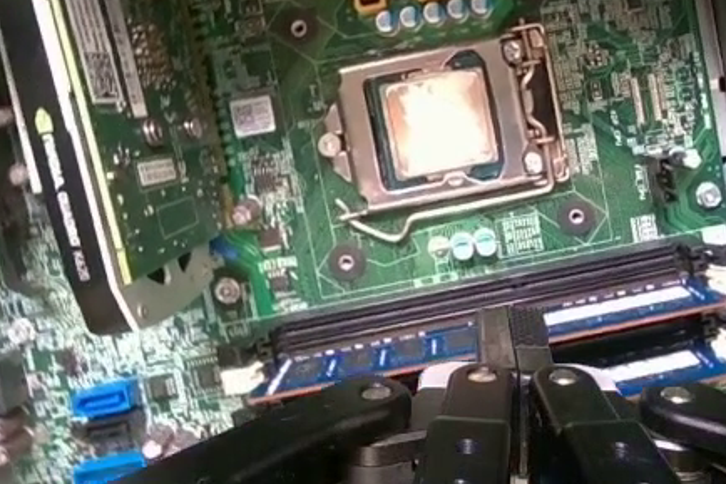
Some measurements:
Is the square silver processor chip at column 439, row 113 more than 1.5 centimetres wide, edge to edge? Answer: Yes.
